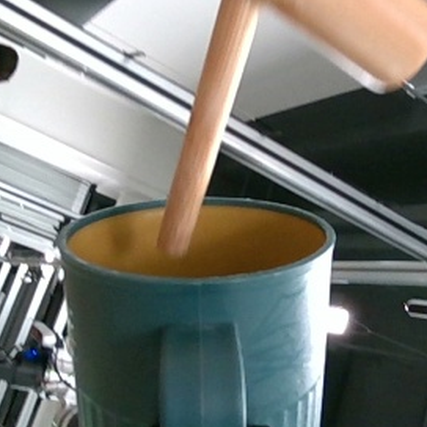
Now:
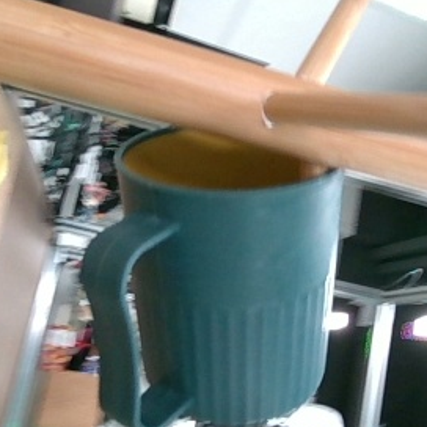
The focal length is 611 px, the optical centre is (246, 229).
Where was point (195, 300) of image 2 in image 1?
moved
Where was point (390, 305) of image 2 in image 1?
hidden
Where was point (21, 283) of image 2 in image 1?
out of view
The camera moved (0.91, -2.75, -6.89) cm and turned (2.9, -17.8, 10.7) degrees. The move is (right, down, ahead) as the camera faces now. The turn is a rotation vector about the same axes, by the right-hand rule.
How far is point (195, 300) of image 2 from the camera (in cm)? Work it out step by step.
Match in image 1: it moved, so can't triangulate
Depth by eye ≈ 18.8 cm
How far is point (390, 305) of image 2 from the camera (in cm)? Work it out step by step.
Match in image 1: hidden, so can't triangulate
Depth by eye ≈ 219.9 cm
